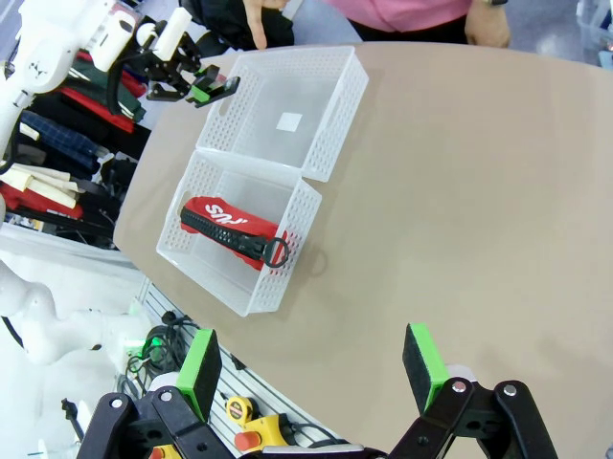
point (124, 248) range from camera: 880 millimeters.
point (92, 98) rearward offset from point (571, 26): 430 millimeters.
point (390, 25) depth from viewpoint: 597 millimeters.
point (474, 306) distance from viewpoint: 363 millimeters.
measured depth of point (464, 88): 426 millimeters.
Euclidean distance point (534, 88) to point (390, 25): 352 millimeters.
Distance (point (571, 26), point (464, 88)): 1410 millimeters.
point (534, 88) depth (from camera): 363 millimeters.
